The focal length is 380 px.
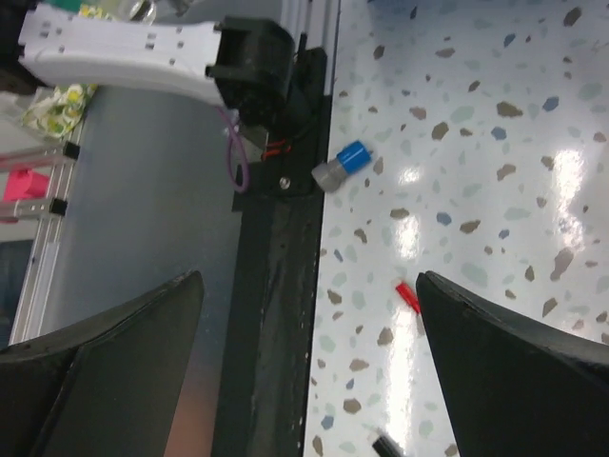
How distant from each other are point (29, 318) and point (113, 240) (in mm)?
214

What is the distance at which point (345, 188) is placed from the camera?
1.421ft

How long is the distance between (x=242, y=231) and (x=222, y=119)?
178 mm

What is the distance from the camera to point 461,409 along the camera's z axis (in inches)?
4.22

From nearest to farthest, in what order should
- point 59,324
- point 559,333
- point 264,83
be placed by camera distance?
point 559,333
point 264,83
point 59,324

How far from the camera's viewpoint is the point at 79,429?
0.236ft

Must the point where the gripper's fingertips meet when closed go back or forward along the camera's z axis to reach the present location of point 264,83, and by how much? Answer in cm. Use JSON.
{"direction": "forward", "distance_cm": 19.8}

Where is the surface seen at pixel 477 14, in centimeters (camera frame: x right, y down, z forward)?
(18.1, -24.1, 40.6)

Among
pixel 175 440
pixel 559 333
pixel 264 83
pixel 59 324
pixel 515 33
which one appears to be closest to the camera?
pixel 559 333

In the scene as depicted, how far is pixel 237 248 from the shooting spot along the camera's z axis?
0.48 meters

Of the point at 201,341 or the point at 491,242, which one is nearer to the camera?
the point at 491,242

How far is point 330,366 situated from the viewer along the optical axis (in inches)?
15.57

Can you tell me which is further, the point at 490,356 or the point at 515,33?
the point at 515,33

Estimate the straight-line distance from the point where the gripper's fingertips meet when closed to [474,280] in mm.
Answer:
255

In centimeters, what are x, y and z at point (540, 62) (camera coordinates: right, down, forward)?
(22.6, -17.0, 36.6)

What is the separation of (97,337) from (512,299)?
13.44 inches

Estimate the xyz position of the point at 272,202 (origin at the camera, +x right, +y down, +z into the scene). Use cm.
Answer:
(-4.9, -4.0, 46.8)

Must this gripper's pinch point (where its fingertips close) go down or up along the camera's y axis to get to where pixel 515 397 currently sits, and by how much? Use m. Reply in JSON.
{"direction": "down", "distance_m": 0.017}

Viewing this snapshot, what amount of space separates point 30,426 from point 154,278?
504 mm

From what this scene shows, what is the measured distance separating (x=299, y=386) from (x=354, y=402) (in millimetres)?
63

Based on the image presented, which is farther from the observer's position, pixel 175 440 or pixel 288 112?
pixel 175 440

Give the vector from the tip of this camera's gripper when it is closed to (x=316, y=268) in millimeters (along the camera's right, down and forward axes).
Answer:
(6, 21, 278)

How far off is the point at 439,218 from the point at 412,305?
0.09 metres

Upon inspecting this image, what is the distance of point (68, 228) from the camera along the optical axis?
649 mm

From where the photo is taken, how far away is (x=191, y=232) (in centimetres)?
51.8

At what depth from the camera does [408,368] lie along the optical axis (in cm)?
36.0

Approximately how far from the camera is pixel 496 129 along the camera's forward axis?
37.2 cm
